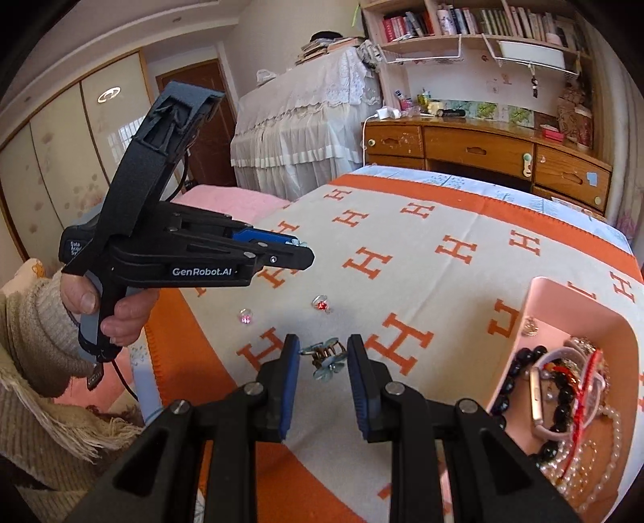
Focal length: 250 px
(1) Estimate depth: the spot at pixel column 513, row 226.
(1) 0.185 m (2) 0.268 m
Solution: 2
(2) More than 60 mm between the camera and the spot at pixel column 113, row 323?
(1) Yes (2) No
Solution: 1
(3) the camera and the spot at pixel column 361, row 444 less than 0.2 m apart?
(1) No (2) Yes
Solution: 2
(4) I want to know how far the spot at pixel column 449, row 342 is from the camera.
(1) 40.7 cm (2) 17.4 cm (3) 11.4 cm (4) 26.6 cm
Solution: 2
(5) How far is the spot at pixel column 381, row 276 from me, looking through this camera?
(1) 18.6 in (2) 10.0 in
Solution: 2
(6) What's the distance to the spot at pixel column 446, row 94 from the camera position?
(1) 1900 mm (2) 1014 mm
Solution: 2
